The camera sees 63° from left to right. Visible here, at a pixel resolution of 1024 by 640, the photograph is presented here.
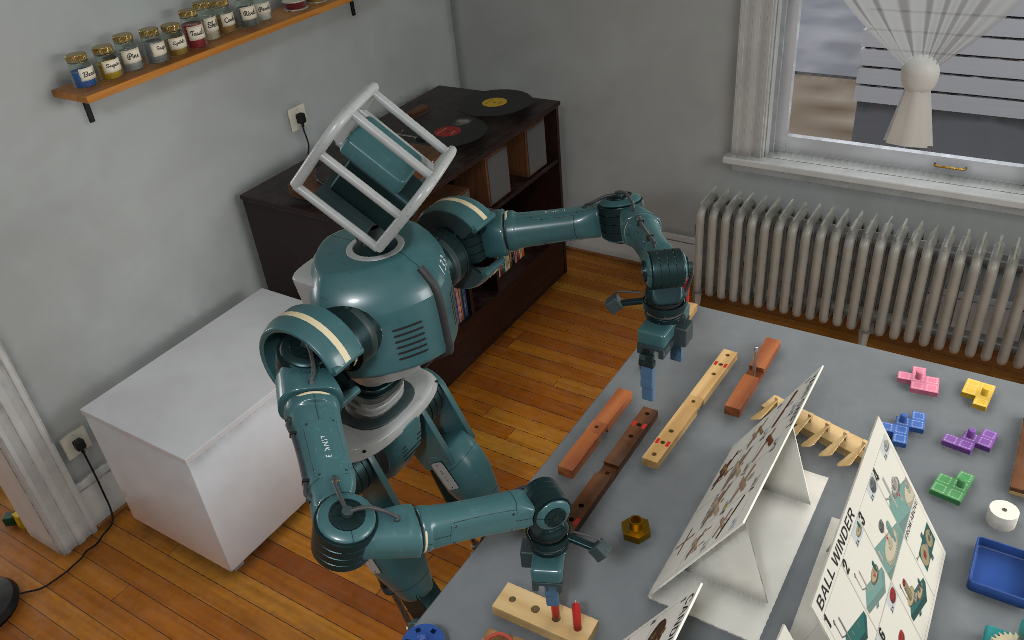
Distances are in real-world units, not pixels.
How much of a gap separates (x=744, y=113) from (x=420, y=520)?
8.180ft

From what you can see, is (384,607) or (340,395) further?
(384,607)

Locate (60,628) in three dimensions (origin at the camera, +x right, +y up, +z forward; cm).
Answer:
(-130.0, -88.8, 242.6)

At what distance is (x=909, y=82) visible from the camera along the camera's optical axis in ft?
8.866

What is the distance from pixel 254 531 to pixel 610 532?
1.380 metres

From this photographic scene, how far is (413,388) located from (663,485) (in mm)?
542

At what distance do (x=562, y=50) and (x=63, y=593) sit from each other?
8.725 ft

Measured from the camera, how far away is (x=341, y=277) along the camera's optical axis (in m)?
1.397

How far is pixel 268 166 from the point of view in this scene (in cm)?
300.9

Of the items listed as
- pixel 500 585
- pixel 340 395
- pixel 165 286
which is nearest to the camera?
pixel 340 395

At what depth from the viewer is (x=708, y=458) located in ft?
5.645

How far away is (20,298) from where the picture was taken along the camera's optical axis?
2.360 metres

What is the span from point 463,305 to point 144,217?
1.144 m

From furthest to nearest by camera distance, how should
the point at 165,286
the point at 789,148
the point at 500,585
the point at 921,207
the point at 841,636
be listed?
the point at 789,148 → the point at 921,207 → the point at 165,286 → the point at 500,585 → the point at 841,636

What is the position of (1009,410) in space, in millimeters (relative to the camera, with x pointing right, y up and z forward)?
(1041, -189, 1762)

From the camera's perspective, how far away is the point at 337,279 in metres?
1.396

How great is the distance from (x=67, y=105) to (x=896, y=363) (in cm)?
226.3

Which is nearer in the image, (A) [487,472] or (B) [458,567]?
(A) [487,472]

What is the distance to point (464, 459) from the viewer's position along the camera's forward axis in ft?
6.071

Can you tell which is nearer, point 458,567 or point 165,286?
point 458,567

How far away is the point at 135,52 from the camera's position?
2353 millimetres

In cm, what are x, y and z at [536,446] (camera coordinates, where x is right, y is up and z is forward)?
(8.4, -43.4, 288.8)

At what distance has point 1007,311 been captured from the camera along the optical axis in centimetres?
304.1
